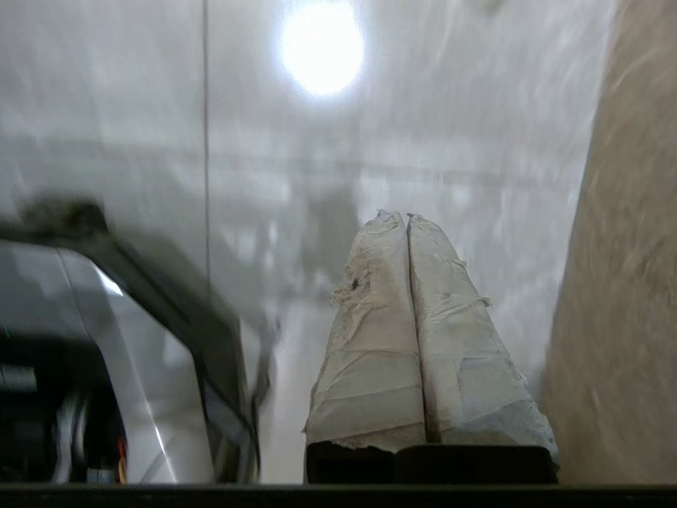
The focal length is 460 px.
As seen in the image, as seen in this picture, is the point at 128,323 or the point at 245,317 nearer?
the point at 128,323

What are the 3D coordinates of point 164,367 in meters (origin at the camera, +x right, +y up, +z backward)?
(-0.195, -0.127, -0.521)

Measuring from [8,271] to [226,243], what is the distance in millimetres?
300

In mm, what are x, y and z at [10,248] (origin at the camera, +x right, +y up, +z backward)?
(-328, 5, -473)

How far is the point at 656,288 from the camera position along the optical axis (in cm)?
52.4

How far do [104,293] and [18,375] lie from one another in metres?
0.179

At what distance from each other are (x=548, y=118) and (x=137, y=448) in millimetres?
712

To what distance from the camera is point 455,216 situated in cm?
71.5

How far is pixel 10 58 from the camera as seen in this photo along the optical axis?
2.082ft

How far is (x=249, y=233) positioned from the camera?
727 millimetres

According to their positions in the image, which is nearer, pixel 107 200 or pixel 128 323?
pixel 128 323

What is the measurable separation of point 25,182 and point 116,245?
0.275 m

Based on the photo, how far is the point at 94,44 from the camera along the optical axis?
2.065 ft

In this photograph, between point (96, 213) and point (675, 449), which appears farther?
point (96, 213)

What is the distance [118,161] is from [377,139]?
382mm

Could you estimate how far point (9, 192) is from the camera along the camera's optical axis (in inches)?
27.23

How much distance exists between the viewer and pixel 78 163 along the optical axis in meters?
0.681

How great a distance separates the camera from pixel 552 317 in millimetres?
758

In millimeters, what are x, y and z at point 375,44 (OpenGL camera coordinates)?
(53, 297, -640)

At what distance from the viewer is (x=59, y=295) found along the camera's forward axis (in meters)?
0.489

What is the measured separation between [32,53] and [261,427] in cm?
66.3
